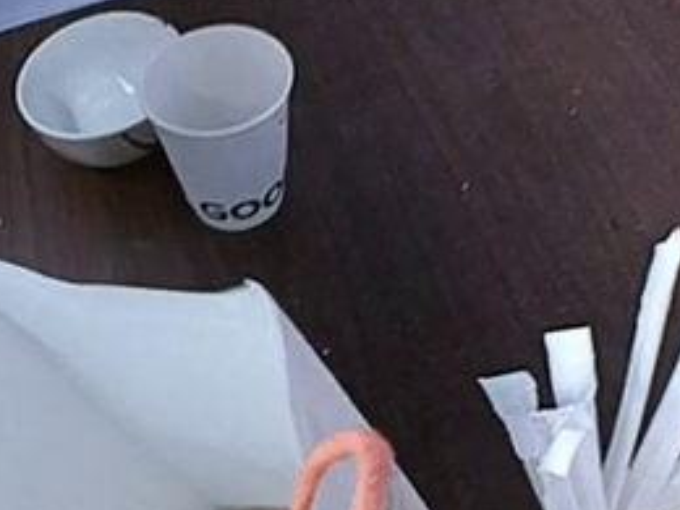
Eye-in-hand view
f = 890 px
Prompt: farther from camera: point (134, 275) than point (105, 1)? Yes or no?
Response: no

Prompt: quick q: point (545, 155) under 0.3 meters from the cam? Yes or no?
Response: no

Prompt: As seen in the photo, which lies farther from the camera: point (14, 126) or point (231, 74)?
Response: point (14, 126)

